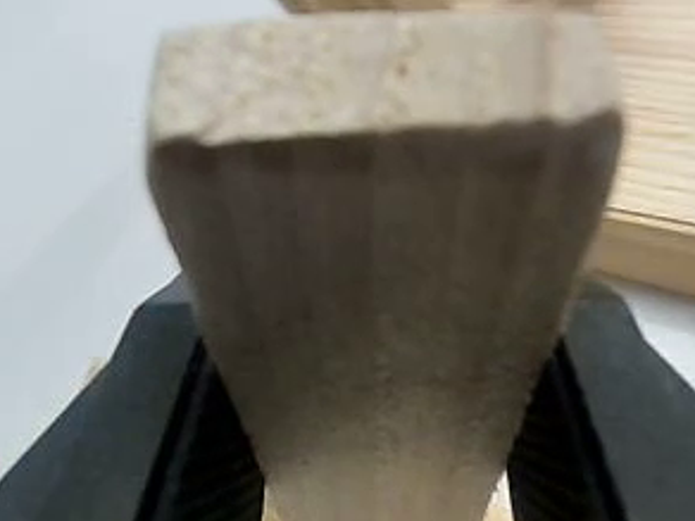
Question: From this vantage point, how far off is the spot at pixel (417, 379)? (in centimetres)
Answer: Roughly 6.4 cm

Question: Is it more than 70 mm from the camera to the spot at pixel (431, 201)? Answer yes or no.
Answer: No

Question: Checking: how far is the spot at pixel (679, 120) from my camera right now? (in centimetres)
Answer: Roughly 17.2 cm

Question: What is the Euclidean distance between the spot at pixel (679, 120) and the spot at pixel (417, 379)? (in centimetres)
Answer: Roughly 13.8 cm

